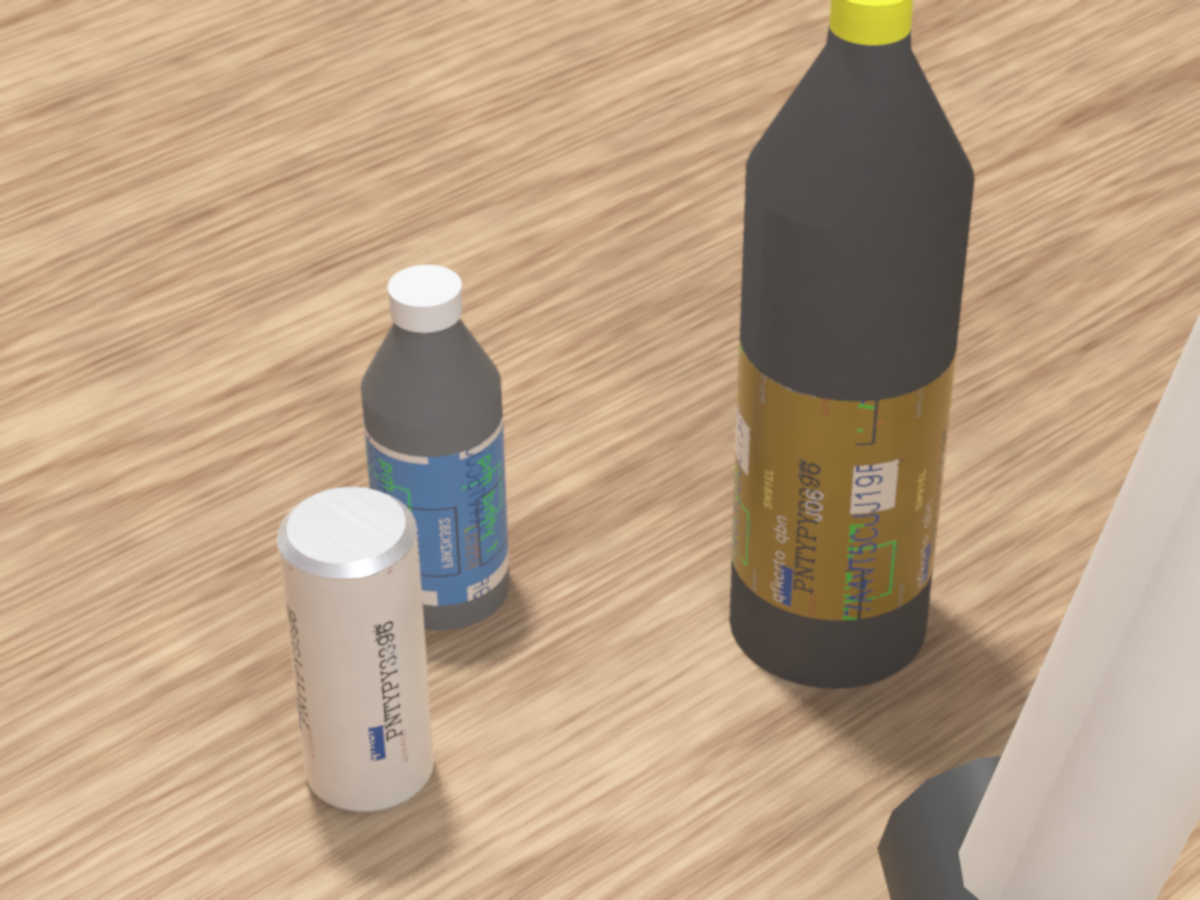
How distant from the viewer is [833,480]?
0.932 metres

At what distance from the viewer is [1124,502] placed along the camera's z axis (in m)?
0.591

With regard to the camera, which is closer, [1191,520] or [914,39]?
[1191,520]

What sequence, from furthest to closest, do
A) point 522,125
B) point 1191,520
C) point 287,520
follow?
point 522,125
point 287,520
point 1191,520

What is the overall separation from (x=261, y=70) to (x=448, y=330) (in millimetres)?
534

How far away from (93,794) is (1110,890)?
47.4 centimetres

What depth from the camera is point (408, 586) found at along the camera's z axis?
0.886 meters

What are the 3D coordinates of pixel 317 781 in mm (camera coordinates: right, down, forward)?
(-115, 135, 943)

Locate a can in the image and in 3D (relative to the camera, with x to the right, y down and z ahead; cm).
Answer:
[357,647], at (-9.3, 7.5, 88.7)

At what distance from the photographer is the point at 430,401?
962 mm

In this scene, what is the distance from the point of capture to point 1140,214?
1.301 meters

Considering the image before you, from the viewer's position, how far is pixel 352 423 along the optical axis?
1.154m

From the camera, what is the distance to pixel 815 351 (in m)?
0.897

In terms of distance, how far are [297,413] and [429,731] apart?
0.265 metres

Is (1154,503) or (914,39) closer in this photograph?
(1154,503)

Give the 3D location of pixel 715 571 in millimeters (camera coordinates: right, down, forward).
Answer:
(53, 56, 1064)

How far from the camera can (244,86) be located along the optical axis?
142.3 cm

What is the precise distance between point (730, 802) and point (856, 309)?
0.703ft
